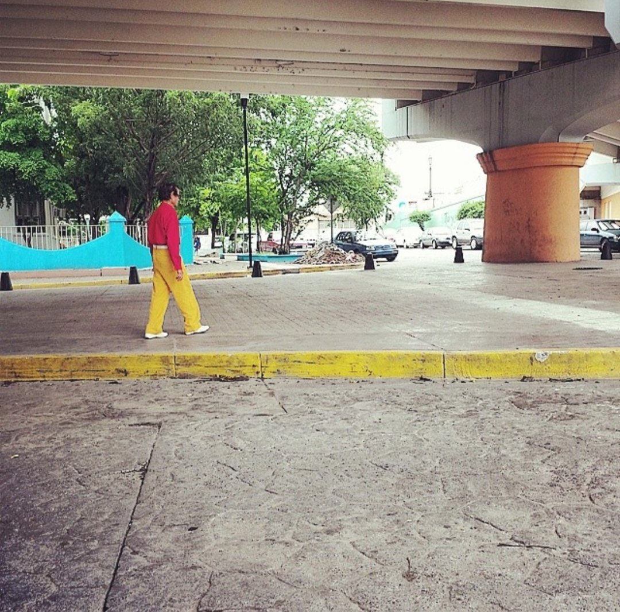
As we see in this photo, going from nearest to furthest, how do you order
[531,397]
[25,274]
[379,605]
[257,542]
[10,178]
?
[379,605], [257,542], [531,397], [25,274], [10,178]

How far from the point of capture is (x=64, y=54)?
15.8 m

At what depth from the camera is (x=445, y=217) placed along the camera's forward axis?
63812 millimetres

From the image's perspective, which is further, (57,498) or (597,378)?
(597,378)

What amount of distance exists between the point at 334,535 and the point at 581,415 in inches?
104

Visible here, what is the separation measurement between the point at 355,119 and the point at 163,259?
25.0m

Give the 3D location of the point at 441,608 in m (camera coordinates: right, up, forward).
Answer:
(0.47, -1.09, 2.54)

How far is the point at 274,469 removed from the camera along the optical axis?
13.3 feet

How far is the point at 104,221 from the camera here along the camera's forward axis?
2862 centimetres

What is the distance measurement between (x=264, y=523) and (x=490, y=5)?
1212cm

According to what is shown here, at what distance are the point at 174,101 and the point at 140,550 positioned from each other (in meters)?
23.7

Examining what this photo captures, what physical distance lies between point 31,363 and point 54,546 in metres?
3.89

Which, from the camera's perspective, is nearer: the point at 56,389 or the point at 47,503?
the point at 47,503

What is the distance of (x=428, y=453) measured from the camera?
14.0 feet

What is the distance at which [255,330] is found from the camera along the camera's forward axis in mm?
8250

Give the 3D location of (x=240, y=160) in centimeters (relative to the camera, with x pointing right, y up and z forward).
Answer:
(-310, 647, 3138)

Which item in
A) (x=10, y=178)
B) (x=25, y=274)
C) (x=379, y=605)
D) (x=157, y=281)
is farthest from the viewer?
(x=10, y=178)

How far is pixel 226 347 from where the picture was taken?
7039 millimetres

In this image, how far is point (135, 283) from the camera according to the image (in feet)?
60.2

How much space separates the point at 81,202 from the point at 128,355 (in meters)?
26.3

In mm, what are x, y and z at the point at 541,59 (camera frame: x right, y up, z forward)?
(5730, 6085, 17453)

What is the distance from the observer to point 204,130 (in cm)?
2631

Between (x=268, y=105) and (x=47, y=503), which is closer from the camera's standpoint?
(x=47, y=503)
